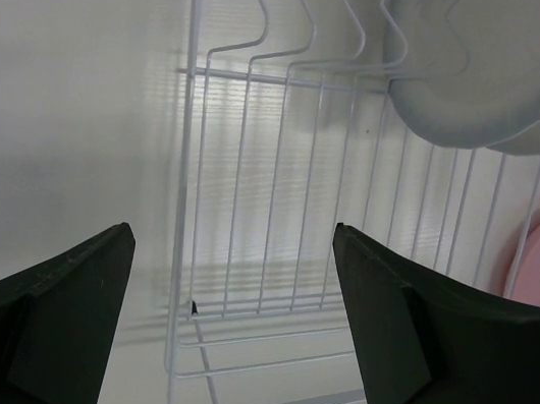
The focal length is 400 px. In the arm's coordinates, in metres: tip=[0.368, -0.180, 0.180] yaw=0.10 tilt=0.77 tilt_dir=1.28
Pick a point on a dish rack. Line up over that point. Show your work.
Dish rack: at (185, 192)
Spot straight below the gripper: (163, 172)
Offset right in the picture ≈ 0.016 m
Offset up in the picture ≈ -0.017 m
Picture right, in the arm's axes = (cos(yaw), sin(yaw)) = (cos(0.10), sin(0.10)) = (0.995, 0.100)
Picture up, in the arm's axes = (-sin(yaw), cos(yaw)) = (-0.100, 0.995)
Move = offset right × picture right + offset up × picture up = 0.016 × (0.995, 0.100) + (-0.017) × (-0.100, 0.995) = (0.018, -0.015) m
Goal = tip + move = (0.368, -0.180) + (0.018, -0.015) = (0.386, -0.195) m
Distance to move = √(0.018² + (-0.015)²) = 0.023 m
Lined up to begin with (within 0.02 m)? 0.023 ≥ 0.02, so no
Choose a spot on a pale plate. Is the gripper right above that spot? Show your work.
Pale plate: at (475, 70)
Spot straight below the gripper: (163, 172)
Offset right in the picture ≈ 0.185 m
Offset up in the picture ≈ 0.070 m
Picture right, in the arm's axes = (cos(yaw), sin(yaw)) = (cos(0.10), sin(0.10)) = (0.995, 0.100)
Picture up, in the arm's axes = (-sin(yaw), cos(yaw)) = (-0.100, 0.995)
Move = offset right × picture right + offset up × picture up = 0.185 × (0.995, 0.100) + 0.070 × (-0.100, 0.995) = (0.177, 0.088) m
Goal = tip + move = (0.368, -0.180) + (0.177, 0.088) = (0.545, -0.092) m
Distance to move = √(0.177² + 0.088²) = 0.198 m
Lined up (within 0.02 m)? 0.198 ≥ 0.02, so no
